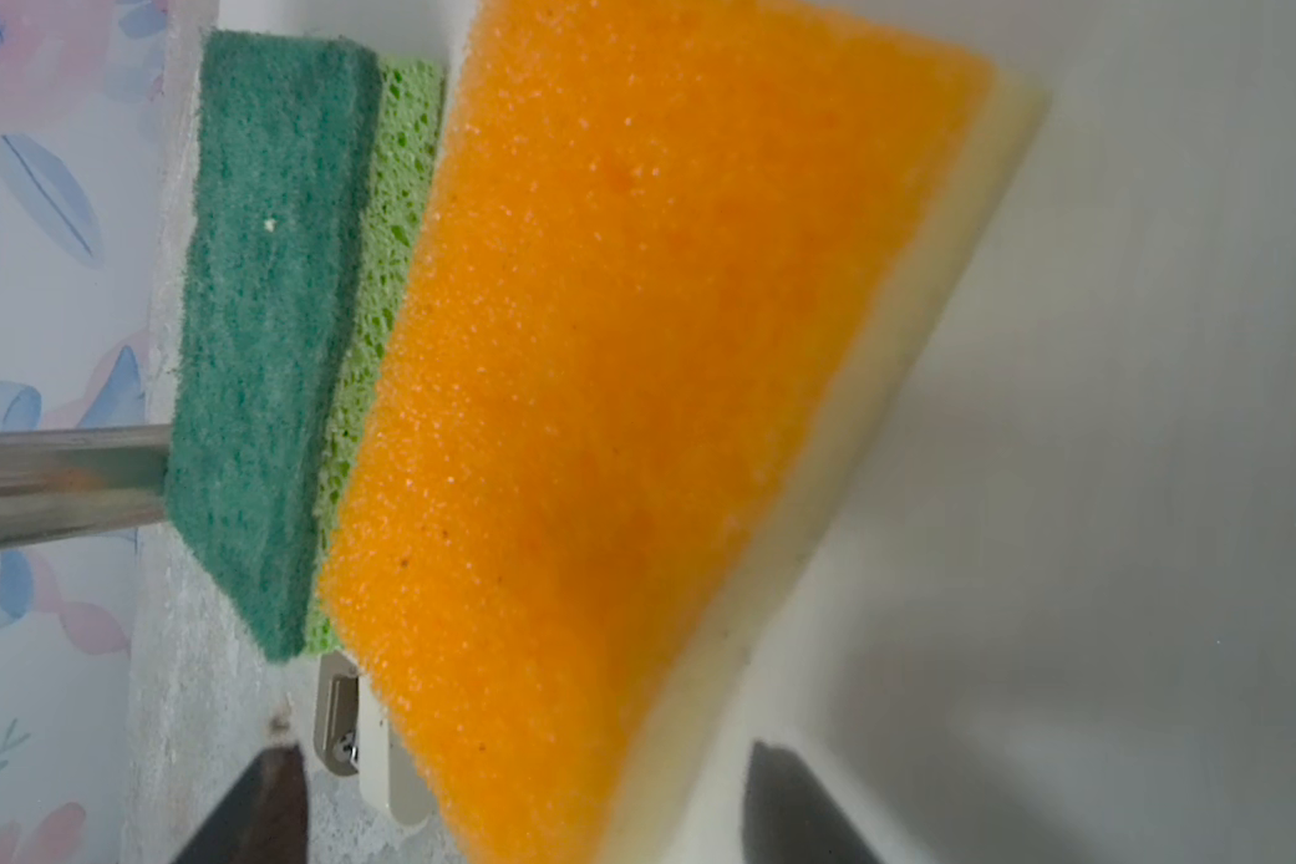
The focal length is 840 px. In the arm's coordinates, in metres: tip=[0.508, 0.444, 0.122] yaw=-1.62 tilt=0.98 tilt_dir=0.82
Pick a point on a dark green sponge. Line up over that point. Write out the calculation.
Dark green sponge: at (270, 346)
Spot straight below the gripper: (599, 760)
Gap right in the image ≈ -0.087 m
Gap up in the image ≈ 0.052 m
Image right, in the arm's axes = (cos(yaw), sin(yaw)) = (cos(-1.62), sin(-1.62)) = (-0.049, -0.999)
Image up, in the arm's axes = (-sin(yaw), cos(yaw)) = (0.999, -0.049)
Move = gap right × image right + gap up × image up = -0.087 × (-0.049, -0.999) + 0.052 × (0.999, -0.049) = (0.056, 0.084) m
New position = tip + move = (0.508, 0.444) + (0.056, 0.084) = (0.564, 0.528) m
Distance to move = √(0.056² + 0.084²) = 0.101 m
Lined up before the move (within 0.02 m)? 0.101 ≥ 0.02, so no
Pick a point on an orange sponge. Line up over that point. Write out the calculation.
Orange sponge: at (634, 371)
Spot straight below the gripper: (599, 760)
Gap right in the image ≈ 0.011 m
Gap up in the image ≈ 0.045 m
Image right, in the arm's axes = (cos(yaw), sin(yaw)) = (cos(-1.62), sin(-1.62)) = (-0.049, -0.999)
Image up, in the arm's axes = (-sin(yaw), cos(yaw)) = (0.999, -0.049)
Move = gap right × image right + gap up × image up = 0.011 × (-0.049, -0.999) + 0.045 × (0.999, -0.049) = (0.044, -0.013) m
New position = tip + move = (0.508, 0.444) + (0.044, -0.013) = (0.552, 0.431) m
Distance to move = √(0.044² + (-0.013)²) = 0.046 m
Lined up before the move (within 0.02 m)? 0.046 ≥ 0.02, so no
